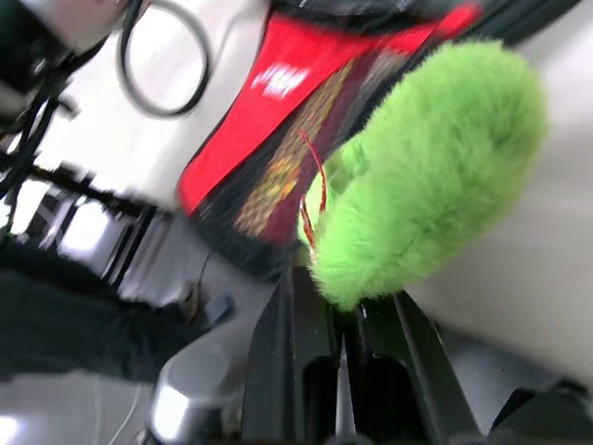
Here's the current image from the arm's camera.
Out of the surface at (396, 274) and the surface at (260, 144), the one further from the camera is the surface at (260, 144).
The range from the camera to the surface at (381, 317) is 6 cm.
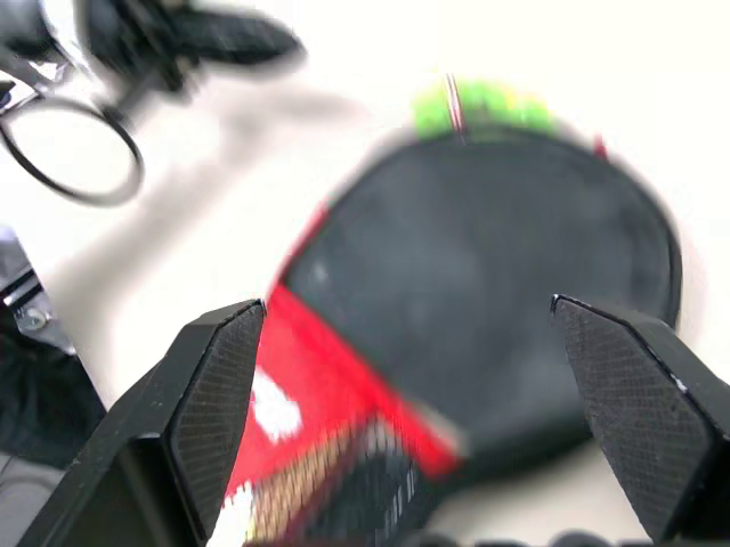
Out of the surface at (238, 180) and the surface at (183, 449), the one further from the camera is the surface at (238, 180).
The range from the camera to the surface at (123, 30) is 25 cm.
